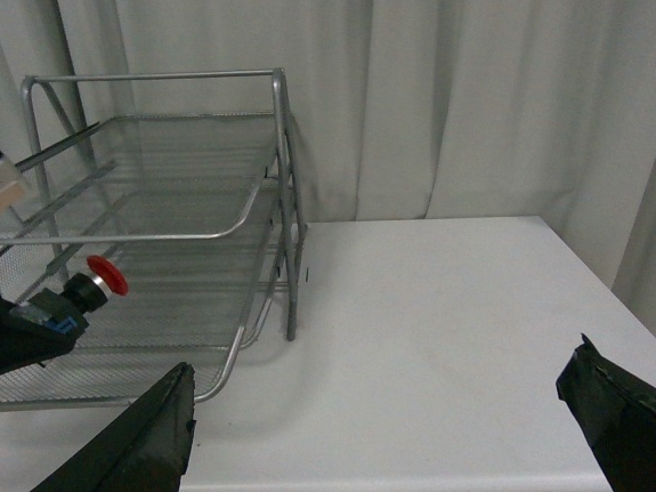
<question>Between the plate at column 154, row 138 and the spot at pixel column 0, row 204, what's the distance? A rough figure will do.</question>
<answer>Not in frame.</answer>
